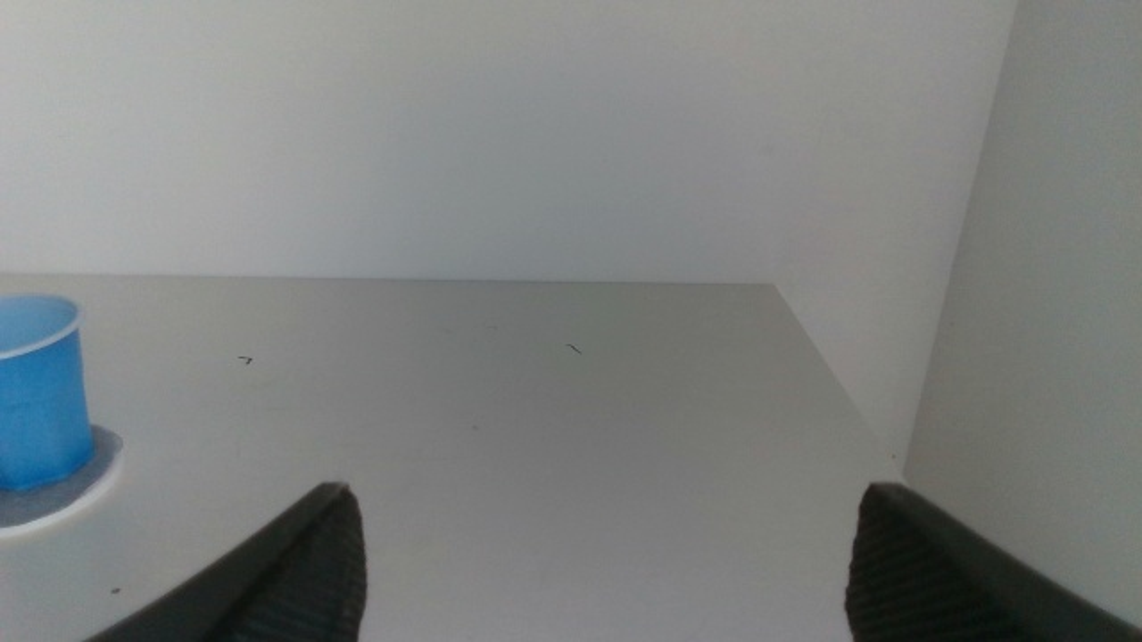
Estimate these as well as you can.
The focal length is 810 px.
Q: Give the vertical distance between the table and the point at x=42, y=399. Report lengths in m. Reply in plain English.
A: Its height is 0.047 meters.
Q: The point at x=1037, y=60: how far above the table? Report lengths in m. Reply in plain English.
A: It's 0.192 meters up.
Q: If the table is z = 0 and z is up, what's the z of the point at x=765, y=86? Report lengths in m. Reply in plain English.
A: Its height is 0.158 meters.
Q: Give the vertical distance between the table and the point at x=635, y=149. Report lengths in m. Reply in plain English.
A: Its height is 0.107 meters.
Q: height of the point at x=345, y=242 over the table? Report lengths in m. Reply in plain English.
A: It's 0.020 meters up.
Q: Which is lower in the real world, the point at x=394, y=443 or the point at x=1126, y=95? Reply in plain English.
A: It's the point at x=394, y=443.
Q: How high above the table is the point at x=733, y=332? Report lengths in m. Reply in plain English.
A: Its height is 0.000 meters.
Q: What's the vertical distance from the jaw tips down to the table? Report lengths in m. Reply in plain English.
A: The drop is 0.183 meters.
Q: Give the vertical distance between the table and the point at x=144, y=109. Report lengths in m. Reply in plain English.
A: It's 0.120 meters up.
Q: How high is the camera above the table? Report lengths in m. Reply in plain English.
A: It's 0.263 meters up.
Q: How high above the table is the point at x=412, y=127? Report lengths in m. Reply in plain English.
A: It's 0.116 meters up.
